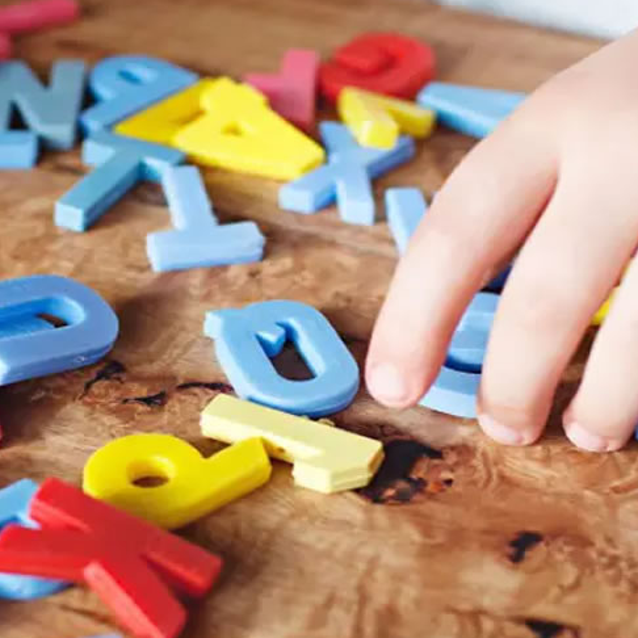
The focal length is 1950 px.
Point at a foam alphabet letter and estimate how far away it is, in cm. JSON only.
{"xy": [109, 559], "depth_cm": 26.9}
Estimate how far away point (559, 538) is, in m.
0.282
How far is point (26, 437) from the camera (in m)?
0.297
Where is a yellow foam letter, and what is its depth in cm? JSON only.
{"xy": [177, 473], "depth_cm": 28.7}
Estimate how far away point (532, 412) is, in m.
0.290
